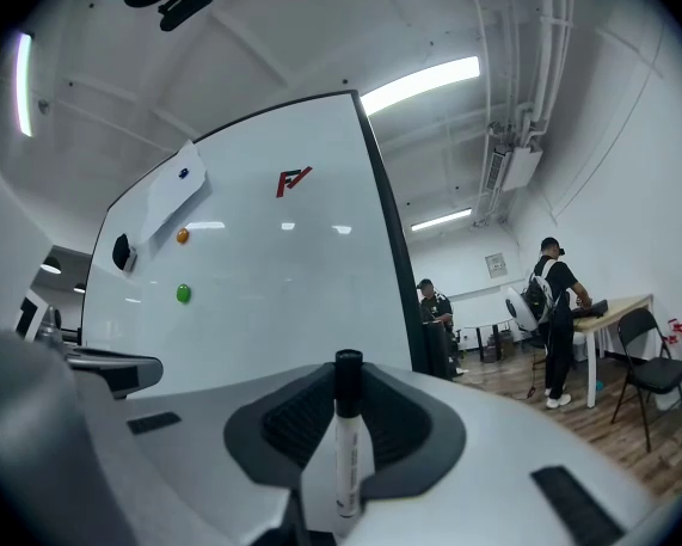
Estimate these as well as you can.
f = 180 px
(1) What is the depth value of the surface at (222,310)?
a) 115 millimetres
b) 233 millimetres
Solution: b)
(2) How far is the surface at (369,229) to the surface at (366,314)?
a) 187 millimetres
b) 39 millimetres
c) 66 millimetres
d) 111 millimetres
Solution: d)
(3) Camera distance of the surface at (243,194)?
a) 293 millimetres
b) 557 millimetres
c) 154 millimetres
d) 1058 millimetres
Solution: a)
(4) how far away is the surface at (369,229) from the camera in this shot
a) 236 millimetres
b) 23 millimetres
c) 50 millimetres
d) 108 millimetres
Solution: a)
(5) Camera distance of the surface at (474,240)?
a) 5938 millimetres
b) 8564 millimetres
c) 12352 millimetres
d) 4117 millimetres
Solution: d)
(6) distance from camera to the surface at (225,226)?
a) 693 millimetres
b) 438 millimetres
c) 277 millimetres
Solution: c)
